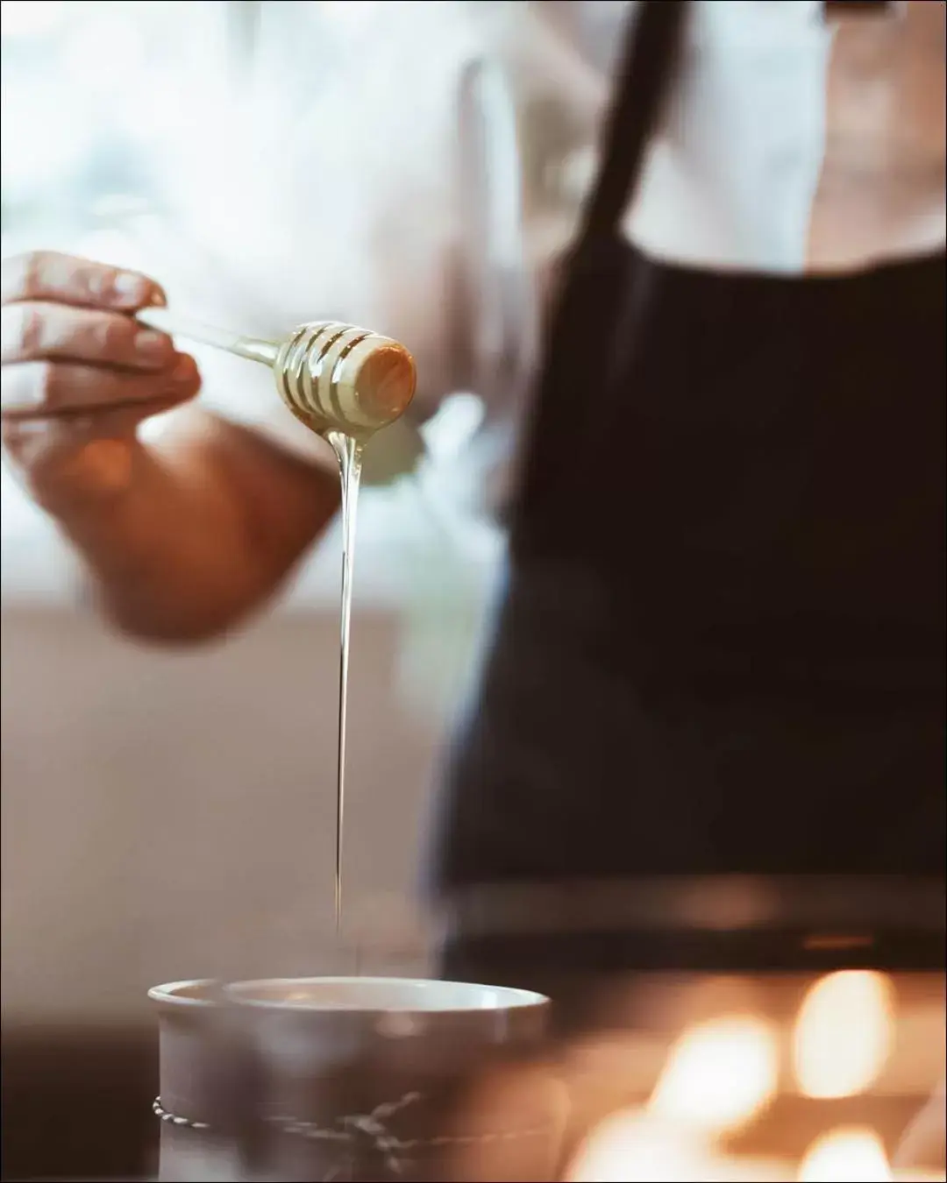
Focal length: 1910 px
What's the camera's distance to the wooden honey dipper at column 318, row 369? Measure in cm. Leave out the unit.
55.3

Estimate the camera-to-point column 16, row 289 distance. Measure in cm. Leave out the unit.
77.8

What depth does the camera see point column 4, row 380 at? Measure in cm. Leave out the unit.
80.0

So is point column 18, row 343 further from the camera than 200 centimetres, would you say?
no

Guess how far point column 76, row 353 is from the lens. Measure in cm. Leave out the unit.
76.4

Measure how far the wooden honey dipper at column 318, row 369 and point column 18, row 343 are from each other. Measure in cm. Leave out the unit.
27.5

